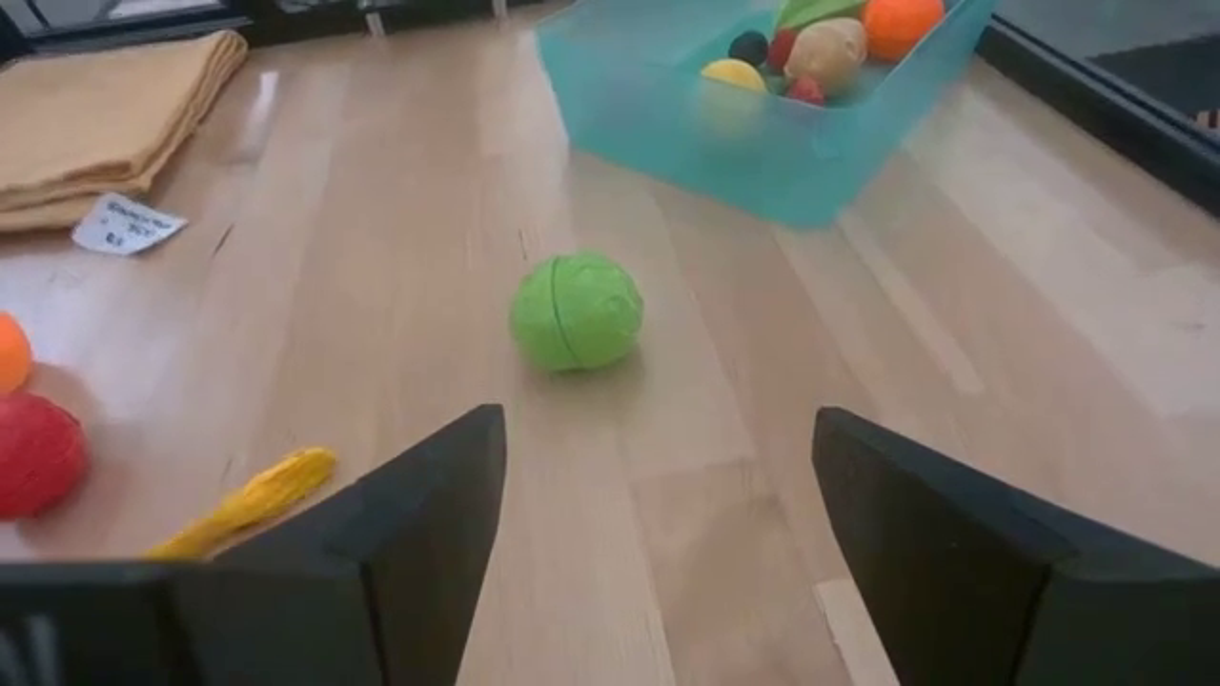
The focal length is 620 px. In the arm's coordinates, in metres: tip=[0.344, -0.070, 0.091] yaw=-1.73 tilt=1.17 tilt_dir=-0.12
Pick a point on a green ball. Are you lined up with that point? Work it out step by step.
Green ball: at (578, 313)
Spot straight below the gripper: (677, 652)
Gap right in the picture ≈ -0.029 m
Gap up in the picture ≈ 0.110 m
Picture right, in the arm's axes = (cos(yaw), sin(yaw)) = (cos(-1.73), sin(-1.73)) = (-0.159, -0.987)
Picture up, in the arm's axes = (-sin(yaw), cos(yaw)) = (0.987, -0.159)
Move = gap right × picture right + gap up × picture up = -0.029 × (-0.159, -0.987) + 0.110 × (0.987, -0.159) = (0.113, 0.011) m
New position = tip + move = (0.344, -0.070) + (0.113, 0.011) = (0.457, -0.059) m
Length of the move = √(0.113² + 0.011²) = 0.114 m
Lined up (within 0.02 m)? 0.114 ≥ 0.02, so no
